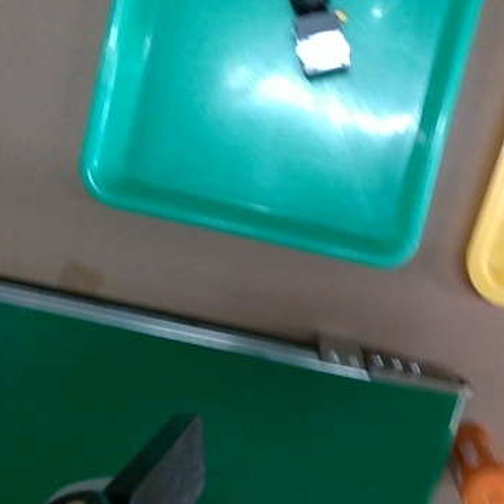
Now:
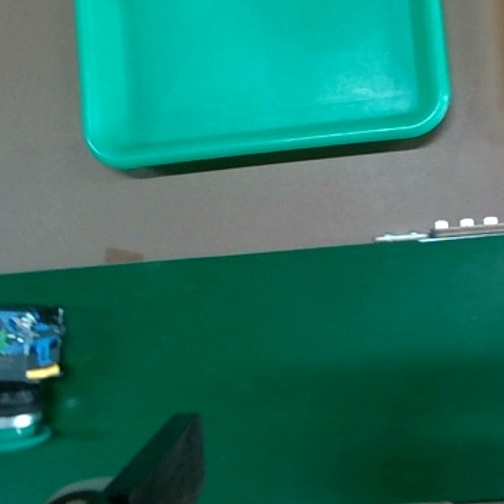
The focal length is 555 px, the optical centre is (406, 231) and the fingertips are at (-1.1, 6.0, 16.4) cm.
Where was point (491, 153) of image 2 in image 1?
[429, 288]
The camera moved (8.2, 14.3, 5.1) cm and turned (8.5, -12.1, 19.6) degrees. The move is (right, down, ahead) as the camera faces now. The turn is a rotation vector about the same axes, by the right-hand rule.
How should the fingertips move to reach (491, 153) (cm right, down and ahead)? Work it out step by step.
Same point in image 1: (429, 288)
Lens distortion: small
With the camera's turn undone = (429, 288) rotated by (-8.5, 12.1, -19.6) degrees = (583, 343)
Shift in y = 343 - 153 = 190 px
Pixels from centre = 343 - 231 = 112 px
Depth = (focal length * move down - pixels from centre * move ahead) / shift = (555 * 14.3 - 112 * 5.1) / 190 = (7936.5 - 571.2) / 190 = 7365.3 / 190 = 38.8 cm
Right of the camera = (x - centre x) * depth / focal length = (491 - 406) * 38.8 / 555 = 5.9 cm
Down from the camera = (y - centre y) * depth / focal length = (153 - 231) * 38.8 / 555 = -5.5 cm
From the fingertips = (right, down, depth) - fingertips = (5.9, -5.5, 38.8) - (-1.1, 6.0, 16.4) = (7.0, -11.5, 22.4) cm
Between the fingers? no
